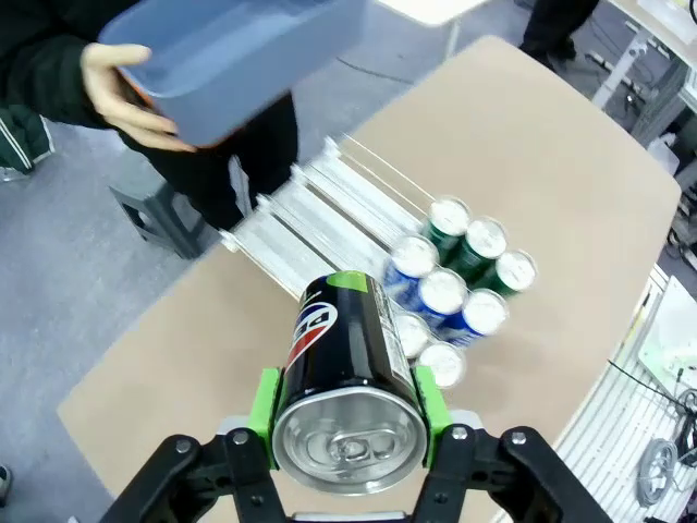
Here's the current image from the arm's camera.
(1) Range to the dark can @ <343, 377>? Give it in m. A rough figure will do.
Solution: The dark can @ <343, 377> sits about 0.11 metres away.
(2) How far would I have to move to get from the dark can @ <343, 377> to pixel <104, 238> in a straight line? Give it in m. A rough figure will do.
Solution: roughly 1.84 metres
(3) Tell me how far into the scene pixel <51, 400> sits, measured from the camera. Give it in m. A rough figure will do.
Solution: The camera is 1.29 metres from pixel <51, 400>.
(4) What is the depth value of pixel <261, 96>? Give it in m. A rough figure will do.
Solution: That's 0.39 metres.
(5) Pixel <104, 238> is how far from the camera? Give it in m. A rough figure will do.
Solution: The depth is 1.55 metres.
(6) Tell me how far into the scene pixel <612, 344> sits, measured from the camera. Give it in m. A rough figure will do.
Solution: Approximately 0.54 metres.
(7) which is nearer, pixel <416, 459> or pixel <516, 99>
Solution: Pixel <416, 459>, it seems.
